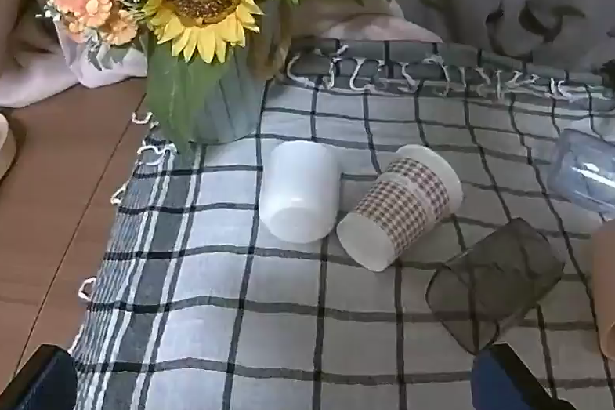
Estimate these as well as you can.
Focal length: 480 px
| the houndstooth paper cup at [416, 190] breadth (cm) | 5.7 |
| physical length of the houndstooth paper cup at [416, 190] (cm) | 11.1 |
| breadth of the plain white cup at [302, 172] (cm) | 6.3 |
